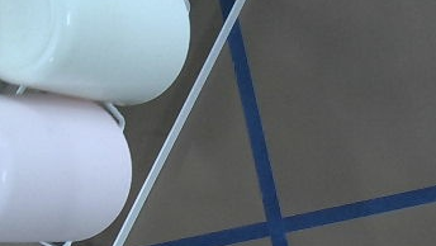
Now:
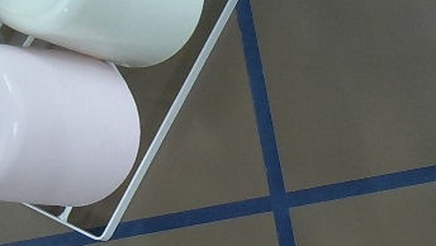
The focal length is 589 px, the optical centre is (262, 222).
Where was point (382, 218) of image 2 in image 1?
[377, 241]
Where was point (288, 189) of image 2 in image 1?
[284, 215]
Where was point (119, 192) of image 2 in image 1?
[118, 223]
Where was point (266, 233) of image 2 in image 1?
out of view
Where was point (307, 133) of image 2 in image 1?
[301, 159]
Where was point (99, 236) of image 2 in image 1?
out of view
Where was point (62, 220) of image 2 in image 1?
out of view
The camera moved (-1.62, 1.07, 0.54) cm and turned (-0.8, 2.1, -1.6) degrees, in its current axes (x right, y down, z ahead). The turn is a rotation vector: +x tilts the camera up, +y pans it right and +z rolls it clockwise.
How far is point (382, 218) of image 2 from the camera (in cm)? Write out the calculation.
In image 1: (377, 241)
Lens distortion: small
With the camera's turn undone = (377, 241) rotated by (0.8, -2.1, 1.6) degrees = (354, 236)
Shift in x = 354 - 382 = -28 px
Pixels from centre = 354 - 262 = 92 px
Depth = (focal length × move right - pixels from centre × move ahead) / shift = (589 × (-1.62) - 92 × 0.54) / (-28) = (-954.18 - 49.68) / (-28) = -1003.86 / (-28) = 35.9 cm
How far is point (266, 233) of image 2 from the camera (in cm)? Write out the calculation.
In image 1: out of view, so can't triangulate
Depth ≈ 36.8 cm
